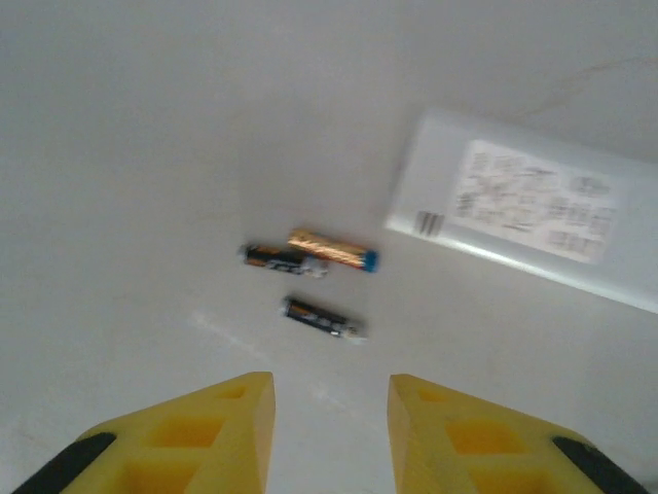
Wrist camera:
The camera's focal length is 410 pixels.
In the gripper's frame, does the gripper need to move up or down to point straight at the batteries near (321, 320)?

down

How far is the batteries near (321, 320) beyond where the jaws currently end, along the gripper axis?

8.6 cm

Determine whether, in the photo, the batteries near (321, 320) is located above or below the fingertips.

above

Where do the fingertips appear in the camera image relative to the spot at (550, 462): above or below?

above

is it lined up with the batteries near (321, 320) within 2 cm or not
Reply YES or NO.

NO

